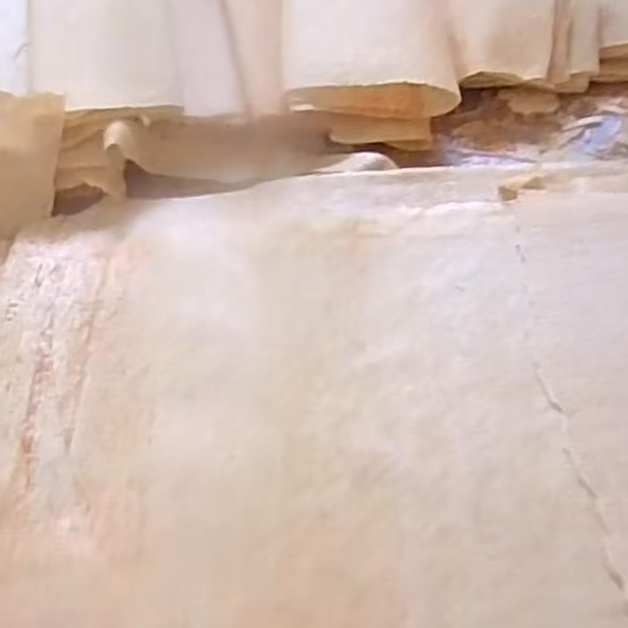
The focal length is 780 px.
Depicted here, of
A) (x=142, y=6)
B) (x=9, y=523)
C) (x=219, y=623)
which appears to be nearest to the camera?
(x=219, y=623)

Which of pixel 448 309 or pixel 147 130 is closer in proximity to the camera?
pixel 448 309

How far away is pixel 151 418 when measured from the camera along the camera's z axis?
420mm

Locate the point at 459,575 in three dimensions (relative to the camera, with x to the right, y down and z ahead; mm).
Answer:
(65, 117, 355)

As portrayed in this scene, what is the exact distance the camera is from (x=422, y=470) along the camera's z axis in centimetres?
38.0

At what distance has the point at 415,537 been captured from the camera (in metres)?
0.365

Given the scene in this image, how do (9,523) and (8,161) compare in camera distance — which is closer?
(9,523)

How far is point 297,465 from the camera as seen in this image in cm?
39.1

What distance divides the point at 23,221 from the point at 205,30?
19.2 cm

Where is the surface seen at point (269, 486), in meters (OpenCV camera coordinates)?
(-0.022, 0.086, 0.389)

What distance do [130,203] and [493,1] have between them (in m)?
0.301

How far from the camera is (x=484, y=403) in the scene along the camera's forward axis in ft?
1.296

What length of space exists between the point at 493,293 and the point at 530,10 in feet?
0.808

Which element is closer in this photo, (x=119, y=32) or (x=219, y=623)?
(x=219, y=623)

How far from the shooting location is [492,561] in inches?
14.03

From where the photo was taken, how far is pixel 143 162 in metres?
0.525

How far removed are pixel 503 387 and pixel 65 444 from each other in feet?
0.770

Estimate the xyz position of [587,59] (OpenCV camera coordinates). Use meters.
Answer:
(0.194, -0.180, 0.545)

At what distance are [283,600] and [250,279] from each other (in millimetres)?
177

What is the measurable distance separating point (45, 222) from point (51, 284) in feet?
0.208

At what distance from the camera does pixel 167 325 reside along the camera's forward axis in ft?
1.470

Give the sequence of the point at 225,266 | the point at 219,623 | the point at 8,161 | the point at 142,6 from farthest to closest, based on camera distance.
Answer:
the point at 142,6 > the point at 8,161 > the point at 225,266 > the point at 219,623

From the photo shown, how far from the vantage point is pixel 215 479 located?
39.6cm
